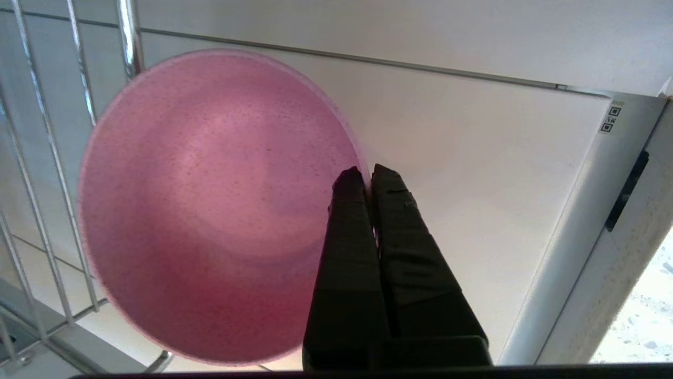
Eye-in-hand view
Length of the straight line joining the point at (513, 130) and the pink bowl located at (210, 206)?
About 16.5 cm, straight-line.
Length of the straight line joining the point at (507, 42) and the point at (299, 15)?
About 11.5 cm, straight-line.
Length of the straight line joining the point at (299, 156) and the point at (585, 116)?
About 13.7 cm, straight-line.
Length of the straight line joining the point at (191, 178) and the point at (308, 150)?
About 6.6 cm, straight-line.
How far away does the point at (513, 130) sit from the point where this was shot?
Close to 17.3 cm.
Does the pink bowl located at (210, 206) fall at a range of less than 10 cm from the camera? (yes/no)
No
